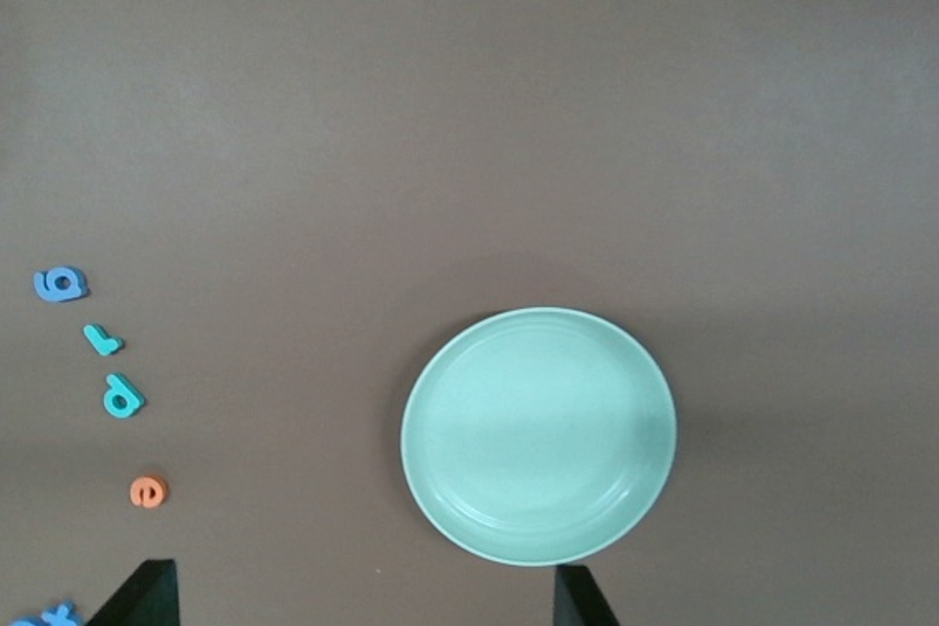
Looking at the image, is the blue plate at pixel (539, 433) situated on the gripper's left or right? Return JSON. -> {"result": "right"}
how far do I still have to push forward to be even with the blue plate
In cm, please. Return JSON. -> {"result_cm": 31.3}
